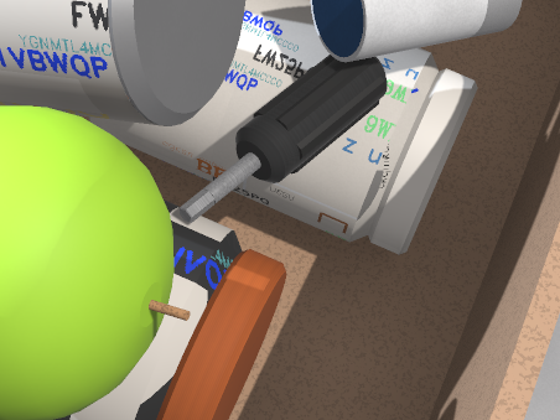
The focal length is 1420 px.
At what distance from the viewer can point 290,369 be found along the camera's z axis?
0.491 metres

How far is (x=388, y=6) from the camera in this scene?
1.417 feet

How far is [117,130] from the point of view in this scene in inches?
19.78

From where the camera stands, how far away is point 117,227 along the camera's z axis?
339 mm

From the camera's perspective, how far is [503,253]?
1.564 ft

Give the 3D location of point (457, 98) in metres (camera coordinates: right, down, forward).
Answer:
(0.061, -0.038, 0.482)

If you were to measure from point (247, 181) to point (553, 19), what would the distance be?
0.632ft

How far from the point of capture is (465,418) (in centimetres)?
35.7

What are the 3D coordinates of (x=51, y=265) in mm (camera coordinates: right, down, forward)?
(-52, 13, 328)

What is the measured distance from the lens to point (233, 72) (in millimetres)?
477

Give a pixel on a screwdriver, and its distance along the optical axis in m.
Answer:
(297, 125), 0.437 m

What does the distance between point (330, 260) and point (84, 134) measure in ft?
0.612

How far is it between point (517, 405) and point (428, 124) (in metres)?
0.187

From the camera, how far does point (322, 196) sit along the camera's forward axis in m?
0.484

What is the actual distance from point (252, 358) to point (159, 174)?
101 mm
